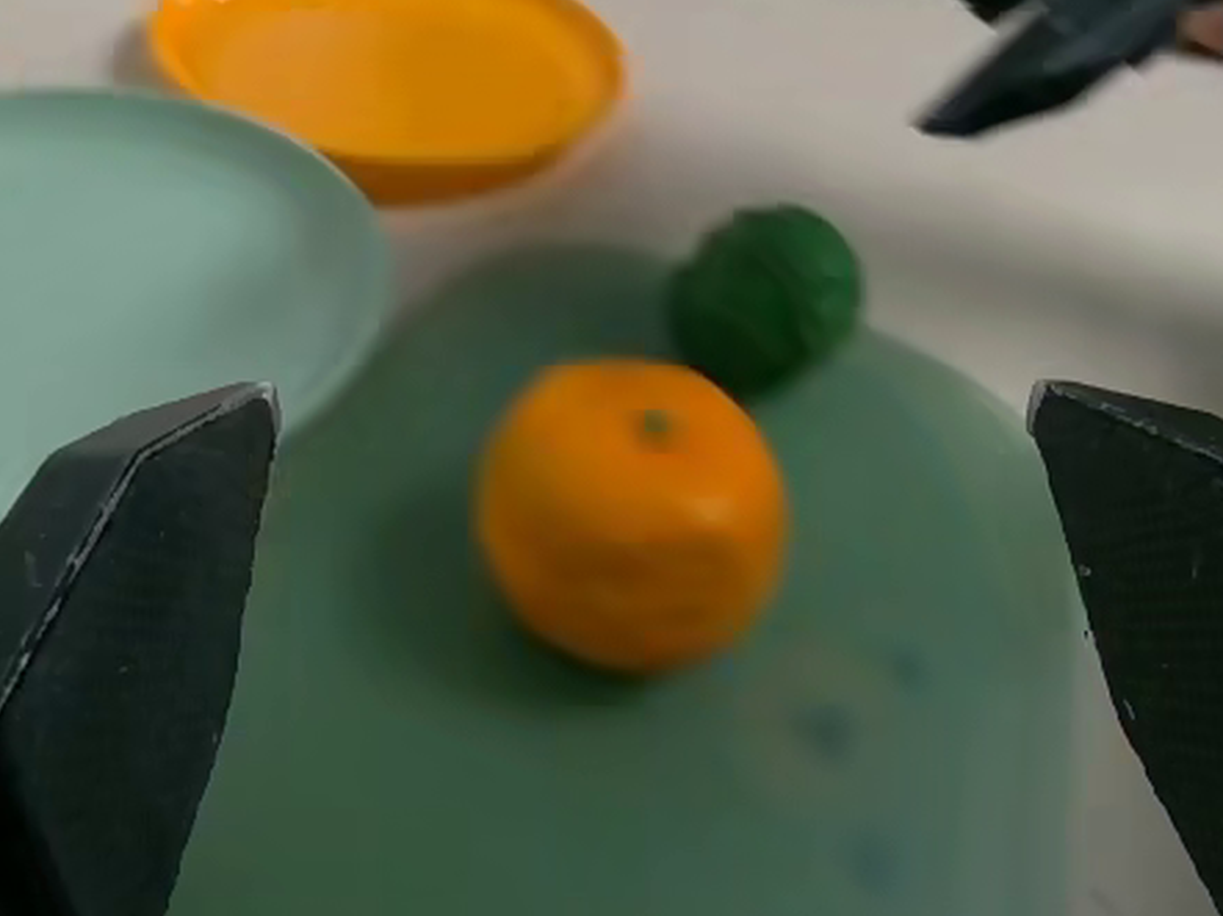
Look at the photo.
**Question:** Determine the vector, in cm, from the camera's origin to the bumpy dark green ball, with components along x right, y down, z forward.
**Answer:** 6.0, -0.8, 30.8

